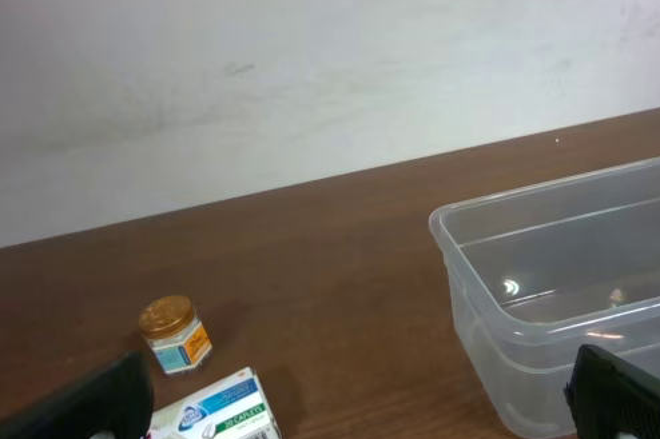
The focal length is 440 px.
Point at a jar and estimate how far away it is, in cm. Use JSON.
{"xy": [169, 322], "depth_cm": 31.5}
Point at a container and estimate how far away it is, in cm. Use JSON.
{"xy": [611, 258], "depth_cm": 34.5}
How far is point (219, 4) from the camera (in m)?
0.500
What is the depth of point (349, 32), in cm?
54.2
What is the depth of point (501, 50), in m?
0.589
